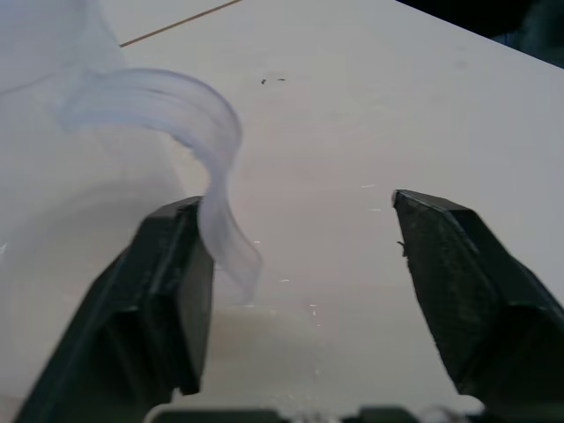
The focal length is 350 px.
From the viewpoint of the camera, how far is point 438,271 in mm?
75

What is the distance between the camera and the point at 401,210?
0.314 feet

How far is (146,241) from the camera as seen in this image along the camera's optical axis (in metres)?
0.067

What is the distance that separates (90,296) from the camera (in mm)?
62

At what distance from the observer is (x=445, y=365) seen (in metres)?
0.073

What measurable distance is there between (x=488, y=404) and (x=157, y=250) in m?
0.070

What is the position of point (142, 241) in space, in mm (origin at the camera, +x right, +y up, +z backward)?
(-27, -6, -67)

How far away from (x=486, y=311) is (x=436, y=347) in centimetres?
2.2

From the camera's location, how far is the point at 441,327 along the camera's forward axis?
74 millimetres

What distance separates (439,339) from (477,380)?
0.010m

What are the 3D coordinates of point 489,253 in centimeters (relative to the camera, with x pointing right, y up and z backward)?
(3.9, -0.8, -6.4)

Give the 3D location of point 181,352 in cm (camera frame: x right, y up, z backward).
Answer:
(-1.9, -2.6, -6.3)

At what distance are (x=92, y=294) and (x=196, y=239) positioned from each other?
0.069ft

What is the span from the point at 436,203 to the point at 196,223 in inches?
2.18

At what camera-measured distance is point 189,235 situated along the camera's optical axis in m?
0.069

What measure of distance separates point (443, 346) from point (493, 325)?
18mm

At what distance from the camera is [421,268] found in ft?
0.271

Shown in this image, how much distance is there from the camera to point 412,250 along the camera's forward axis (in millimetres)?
88
